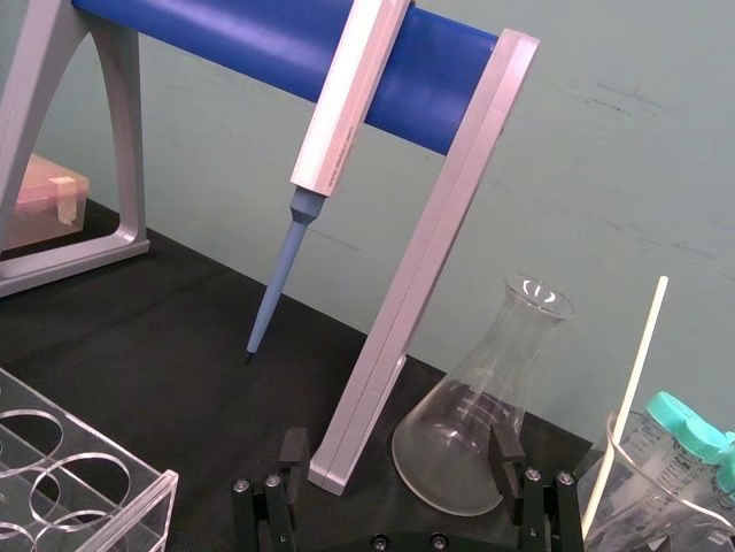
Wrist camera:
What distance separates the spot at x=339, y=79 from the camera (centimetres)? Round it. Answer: Depth: 22 cm.
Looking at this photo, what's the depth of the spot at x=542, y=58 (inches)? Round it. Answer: Estimated at 22 in.
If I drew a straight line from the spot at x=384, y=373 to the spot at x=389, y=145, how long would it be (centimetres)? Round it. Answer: Somewhere around 46 cm.
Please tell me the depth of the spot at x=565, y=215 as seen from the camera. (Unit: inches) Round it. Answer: 23 in from the camera.
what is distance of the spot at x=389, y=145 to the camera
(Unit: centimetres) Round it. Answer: Approximately 64 cm.
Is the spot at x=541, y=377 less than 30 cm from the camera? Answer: No
